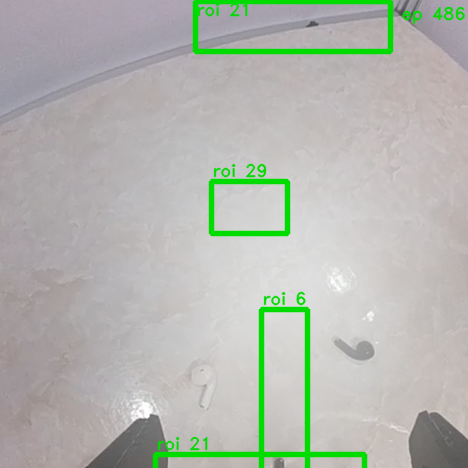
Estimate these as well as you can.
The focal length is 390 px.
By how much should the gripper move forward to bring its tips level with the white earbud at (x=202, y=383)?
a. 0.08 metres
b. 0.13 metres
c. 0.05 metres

b

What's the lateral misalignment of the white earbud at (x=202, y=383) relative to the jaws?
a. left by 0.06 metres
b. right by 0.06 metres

a

